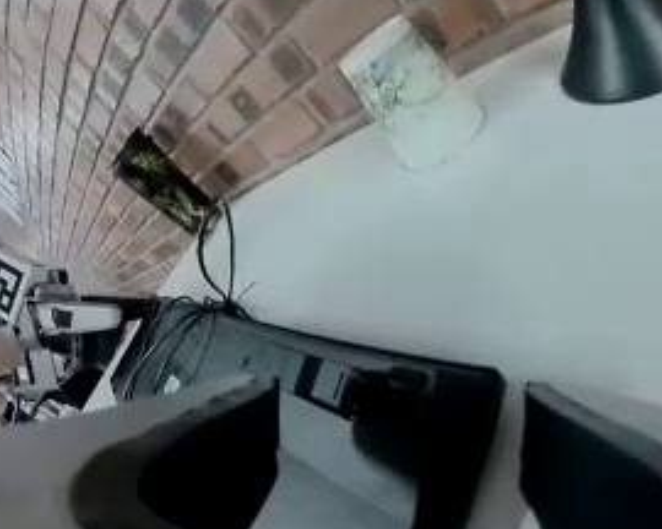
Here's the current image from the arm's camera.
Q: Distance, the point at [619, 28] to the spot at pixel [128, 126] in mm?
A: 726mm
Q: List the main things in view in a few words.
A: brick wall, white table, pale patterned cup-like object, black cables, black-edged device, black conical object, dark gripper fingers
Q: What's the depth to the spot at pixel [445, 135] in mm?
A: 218mm
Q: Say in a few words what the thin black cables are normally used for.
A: carrying power or data
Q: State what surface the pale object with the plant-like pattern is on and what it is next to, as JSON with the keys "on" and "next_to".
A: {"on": "white table", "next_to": "brick wall"}
